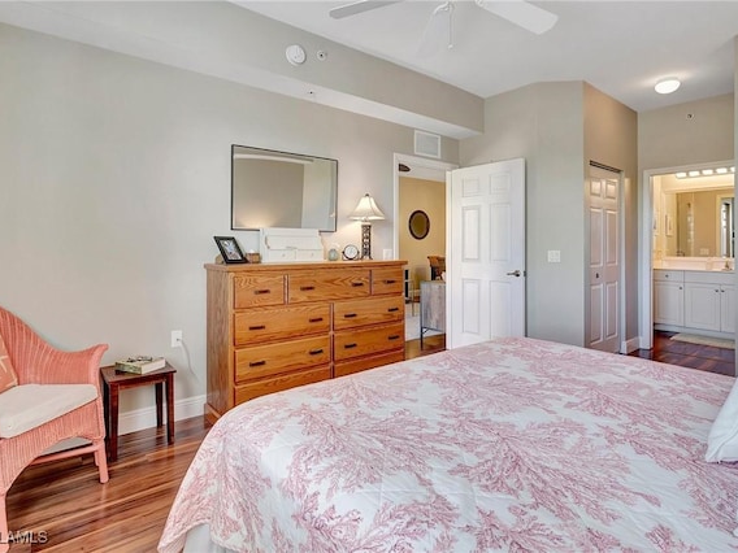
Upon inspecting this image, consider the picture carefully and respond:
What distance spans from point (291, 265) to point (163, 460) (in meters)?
1.37

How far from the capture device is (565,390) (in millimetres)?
1594

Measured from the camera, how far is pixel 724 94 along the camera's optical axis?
429cm

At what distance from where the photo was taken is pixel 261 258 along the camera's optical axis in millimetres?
3274

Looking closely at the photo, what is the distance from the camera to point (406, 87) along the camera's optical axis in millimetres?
3752

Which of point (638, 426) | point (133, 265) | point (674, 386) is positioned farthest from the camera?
point (133, 265)

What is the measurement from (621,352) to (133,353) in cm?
464

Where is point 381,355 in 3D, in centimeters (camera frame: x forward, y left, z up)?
(351, -10, -63)

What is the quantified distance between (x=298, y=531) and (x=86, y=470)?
6.41ft

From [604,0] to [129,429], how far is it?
4.05 metres

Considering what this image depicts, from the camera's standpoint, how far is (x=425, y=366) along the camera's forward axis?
190 cm

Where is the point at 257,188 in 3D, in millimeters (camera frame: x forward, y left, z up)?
(3309, 838, 663)

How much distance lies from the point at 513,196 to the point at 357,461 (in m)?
3.62

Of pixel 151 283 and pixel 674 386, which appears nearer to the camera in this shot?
pixel 674 386

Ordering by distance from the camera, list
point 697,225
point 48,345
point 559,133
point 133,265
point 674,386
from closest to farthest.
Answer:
point 674,386 → point 48,345 → point 133,265 → point 559,133 → point 697,225

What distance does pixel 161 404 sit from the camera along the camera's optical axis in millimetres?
2851

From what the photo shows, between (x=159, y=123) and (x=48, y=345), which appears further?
(x=159, y=123)

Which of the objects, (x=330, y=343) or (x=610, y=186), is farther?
(x=610, y=186)

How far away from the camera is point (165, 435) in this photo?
2770mm

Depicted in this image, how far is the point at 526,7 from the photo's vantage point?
7.10ft

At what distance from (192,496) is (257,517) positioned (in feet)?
1.24

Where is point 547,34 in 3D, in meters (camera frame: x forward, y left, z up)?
(3.14, -1.29, 1.75)

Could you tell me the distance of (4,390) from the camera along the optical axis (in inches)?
84.1
